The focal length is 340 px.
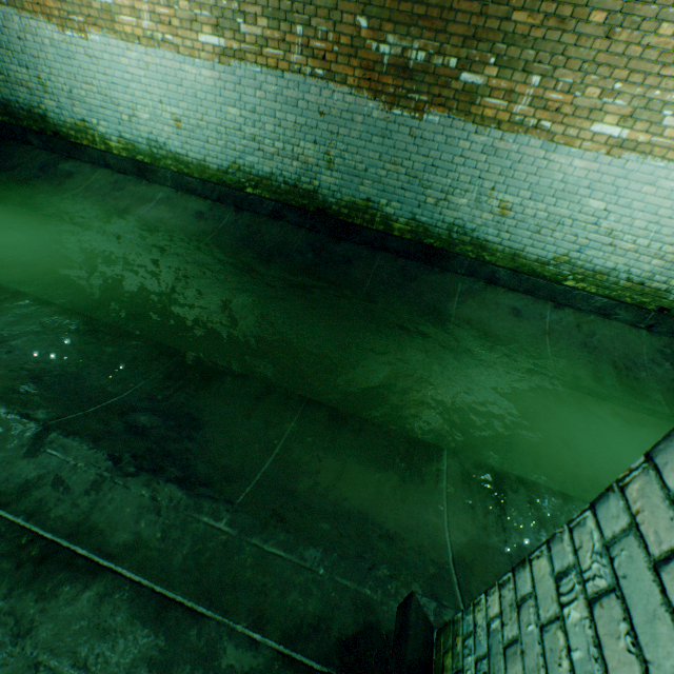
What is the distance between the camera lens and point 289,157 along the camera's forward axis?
4.98m

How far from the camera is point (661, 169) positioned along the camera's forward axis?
3820 millimetres

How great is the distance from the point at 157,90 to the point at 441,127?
420 centimetres

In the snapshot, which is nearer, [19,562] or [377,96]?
[19,562]

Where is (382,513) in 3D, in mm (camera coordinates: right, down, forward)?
(294, 1134, 2166)

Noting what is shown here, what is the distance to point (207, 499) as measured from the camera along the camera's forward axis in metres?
1.82

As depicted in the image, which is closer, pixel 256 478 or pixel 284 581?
pixel 284 581

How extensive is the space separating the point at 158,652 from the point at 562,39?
5.66 meters

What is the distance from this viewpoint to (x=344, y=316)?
4.39 m

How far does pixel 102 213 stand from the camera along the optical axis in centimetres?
516

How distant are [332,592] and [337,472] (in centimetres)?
85

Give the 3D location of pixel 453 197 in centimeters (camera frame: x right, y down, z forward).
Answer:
(159, -191, 461)

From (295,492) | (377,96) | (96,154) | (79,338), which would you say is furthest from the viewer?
(96,154)

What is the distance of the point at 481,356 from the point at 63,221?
245 inches

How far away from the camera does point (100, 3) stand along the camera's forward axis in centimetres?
460

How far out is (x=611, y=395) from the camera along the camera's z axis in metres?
3.91

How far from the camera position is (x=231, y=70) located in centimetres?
458

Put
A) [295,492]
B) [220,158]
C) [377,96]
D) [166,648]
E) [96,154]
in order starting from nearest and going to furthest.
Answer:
1. [166,648]
2. [295,492]
3. [377,96]
4. [220,158]
5. [96,154]

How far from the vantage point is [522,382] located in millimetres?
3967

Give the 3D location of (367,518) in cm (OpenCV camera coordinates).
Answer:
(19, 112, 208)

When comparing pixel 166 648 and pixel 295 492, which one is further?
pixel 295 492

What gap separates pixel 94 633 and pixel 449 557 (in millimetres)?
1747

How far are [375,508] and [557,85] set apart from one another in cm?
467
